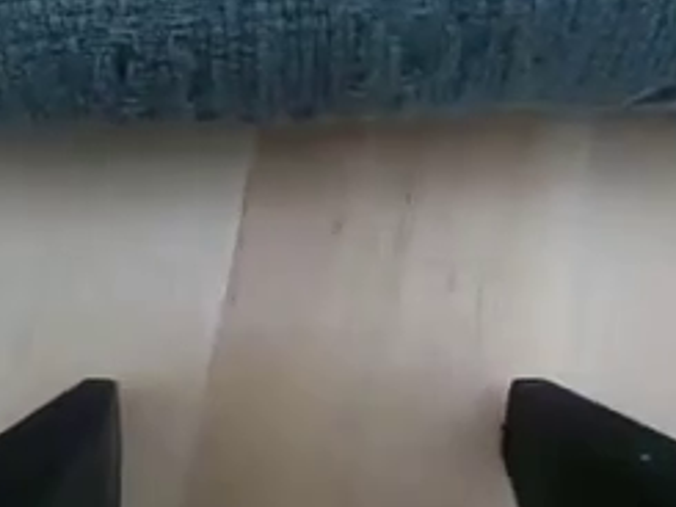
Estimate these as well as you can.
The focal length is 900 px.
Depth order question: does the spot at pixel (561, 279) come after the spot at pixel (216, 53) going away from the camera? Answer yes or no.
Yes

Which one's further back, the spot at pixel (4, 458) or the spot at pixel (20, 136)?
The spot at pixel (20, 136)

Depth reading at the spot at pixel (238, 185)?
0.113m

Tell me the distance between the camera and the spot at pixel (547, 334).
0.115m

The spot at pixel (373, 219) is how far from the camera?
0.115m

